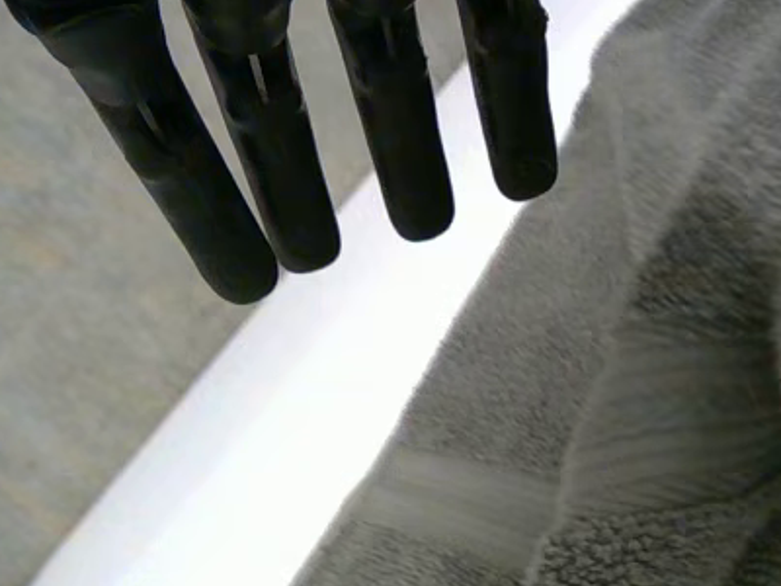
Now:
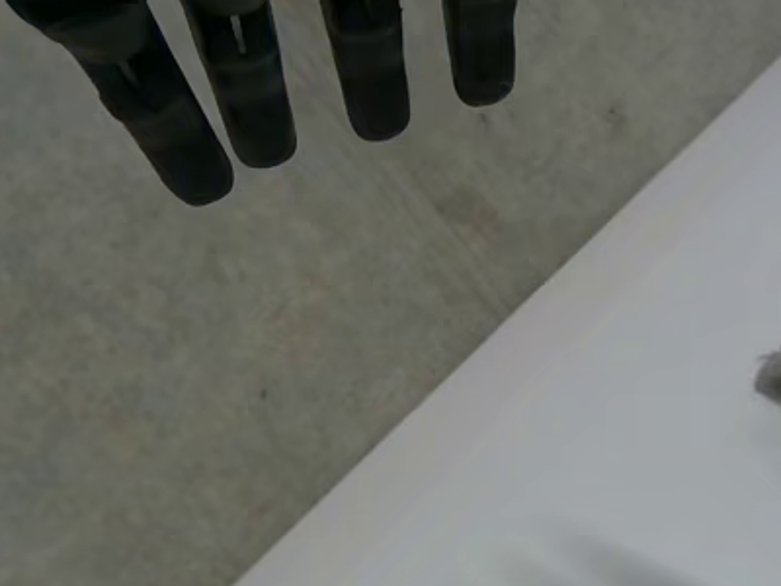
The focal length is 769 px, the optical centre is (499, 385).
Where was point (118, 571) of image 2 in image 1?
[63, 388]
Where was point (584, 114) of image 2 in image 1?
out of view
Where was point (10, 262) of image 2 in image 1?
out of view
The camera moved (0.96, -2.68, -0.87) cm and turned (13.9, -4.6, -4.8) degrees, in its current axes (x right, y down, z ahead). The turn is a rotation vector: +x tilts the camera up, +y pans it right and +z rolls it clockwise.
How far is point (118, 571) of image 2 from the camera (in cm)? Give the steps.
In image 1: (63, 388)
Lens distortion: small
Corrected for the turn = (63, 388) rotated by (-13.9, 4.6, 4.8) degrees = (125, 540)
Shift in y = 540 - 571 = -31 px
Pixels from centre = 540 - 385 = 155 px
Depth = (focal length * move down - pixels from centre * move ahead) / shift = (769 * (-2.68) - 155 * (-0.87)) / (-31) = (-2060.92 - (-134.85)) / (-31) = -1926.07 / (-31) = 62.1 cm
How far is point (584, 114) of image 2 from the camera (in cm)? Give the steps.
In image 1: out of view, so can't triangulate
Depth ≈ 73.3 cm
